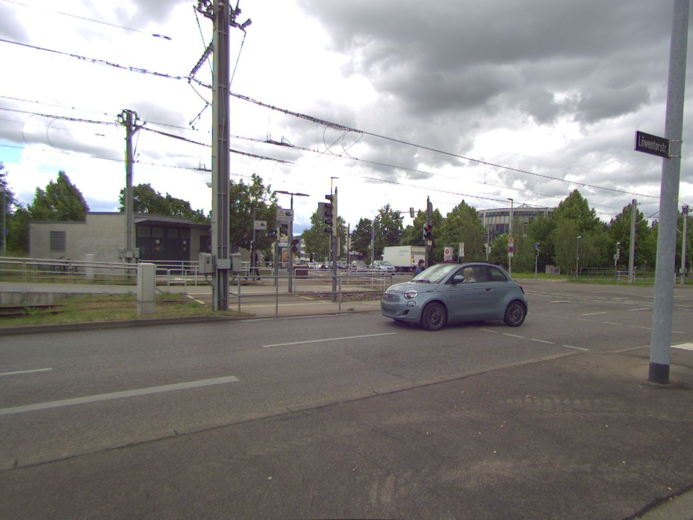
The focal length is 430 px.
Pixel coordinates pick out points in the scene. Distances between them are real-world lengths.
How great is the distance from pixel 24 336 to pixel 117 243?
2155 cm

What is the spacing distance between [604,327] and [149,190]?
5084 centimetres

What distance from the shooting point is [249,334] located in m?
8.23

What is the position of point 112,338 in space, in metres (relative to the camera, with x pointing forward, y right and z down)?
(7.63, -4.14, 1.33)

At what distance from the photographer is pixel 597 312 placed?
12742 mm

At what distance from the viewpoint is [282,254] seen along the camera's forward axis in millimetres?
45633

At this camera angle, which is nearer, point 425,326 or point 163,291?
point 425,326

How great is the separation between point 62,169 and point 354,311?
42597 millimetres

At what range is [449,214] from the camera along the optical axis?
75.1 meters

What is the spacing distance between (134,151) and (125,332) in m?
14.6

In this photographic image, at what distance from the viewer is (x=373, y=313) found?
1126 centimetres

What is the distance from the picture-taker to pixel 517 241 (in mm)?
55730

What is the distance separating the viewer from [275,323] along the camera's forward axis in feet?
31.1

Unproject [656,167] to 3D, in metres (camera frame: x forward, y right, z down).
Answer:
(4.87, 3.60, -1.03)

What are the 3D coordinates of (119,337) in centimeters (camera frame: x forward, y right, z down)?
(763, -401, 132)

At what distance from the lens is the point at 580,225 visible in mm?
64078

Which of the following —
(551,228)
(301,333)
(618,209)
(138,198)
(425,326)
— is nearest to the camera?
(301,333)

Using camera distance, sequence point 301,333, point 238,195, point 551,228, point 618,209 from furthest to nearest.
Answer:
point 618,209, point 551,228, point 238,195, point 301,333

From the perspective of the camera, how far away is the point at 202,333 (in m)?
8.30

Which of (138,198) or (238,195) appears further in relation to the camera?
(138,198)

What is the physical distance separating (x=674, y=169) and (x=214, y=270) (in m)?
9.68

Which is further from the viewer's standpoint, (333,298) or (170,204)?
(170,204)

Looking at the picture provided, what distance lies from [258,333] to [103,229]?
78.4 ft
